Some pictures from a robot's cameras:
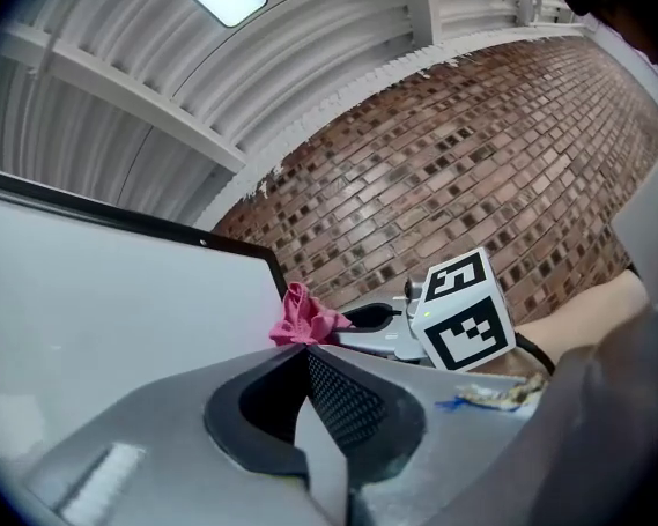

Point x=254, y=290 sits 0.176 m from the camera.
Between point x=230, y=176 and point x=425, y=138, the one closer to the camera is point x=425, y=138.
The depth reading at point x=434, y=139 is 0.542 m.
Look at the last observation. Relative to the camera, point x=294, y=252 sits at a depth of 0.732 m.
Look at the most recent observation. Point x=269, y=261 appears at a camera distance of 0.222 m.
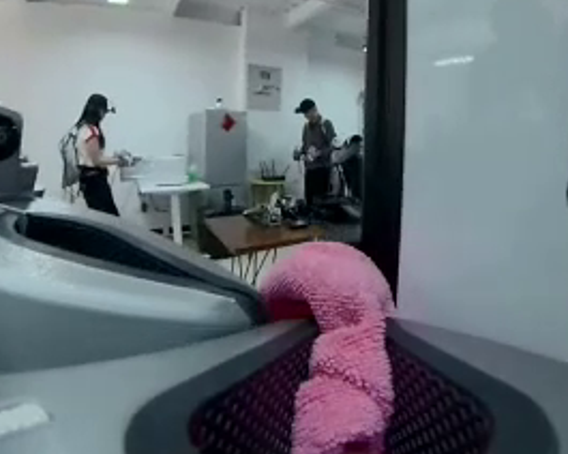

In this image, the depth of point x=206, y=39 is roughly 3.418 m.
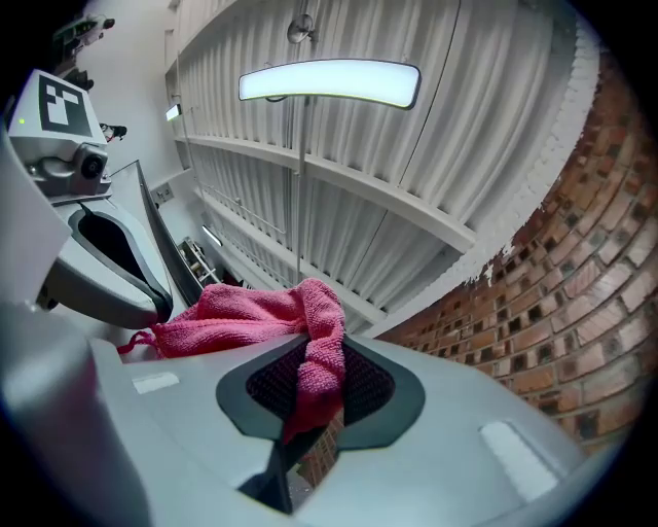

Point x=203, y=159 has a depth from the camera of 2.265 m.
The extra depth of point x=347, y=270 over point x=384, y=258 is 0.451 m.
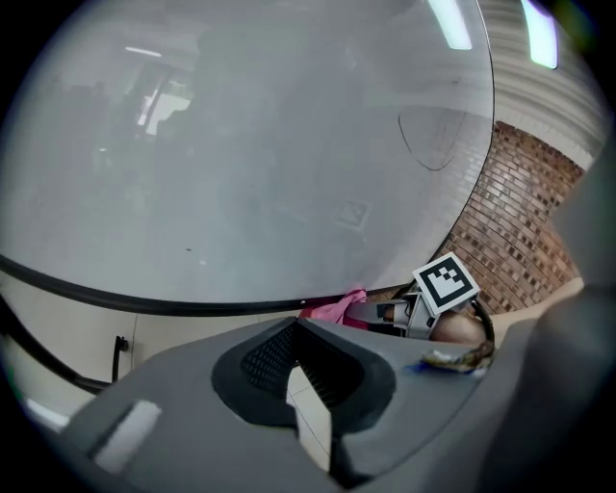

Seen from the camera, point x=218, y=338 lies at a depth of 0.064 m.
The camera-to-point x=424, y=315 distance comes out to 0.132 m.
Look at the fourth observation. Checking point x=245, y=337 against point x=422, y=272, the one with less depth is point x=245, y=337.
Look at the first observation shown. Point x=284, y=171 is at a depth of 0.807 m.
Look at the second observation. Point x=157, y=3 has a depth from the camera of 3.009 m.
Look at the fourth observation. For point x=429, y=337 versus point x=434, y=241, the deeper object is point x=434, y=241.
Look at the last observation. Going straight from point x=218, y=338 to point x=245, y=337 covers 0.016 m.
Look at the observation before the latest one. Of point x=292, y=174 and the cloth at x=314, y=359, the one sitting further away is point x=292, y=174.
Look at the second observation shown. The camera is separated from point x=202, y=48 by 3.425 m.
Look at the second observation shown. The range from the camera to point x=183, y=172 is 3.077 m.
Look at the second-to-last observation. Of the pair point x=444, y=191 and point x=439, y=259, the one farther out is point x=439, y=259.
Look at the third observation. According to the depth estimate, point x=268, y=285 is 3.583 m from the camera.
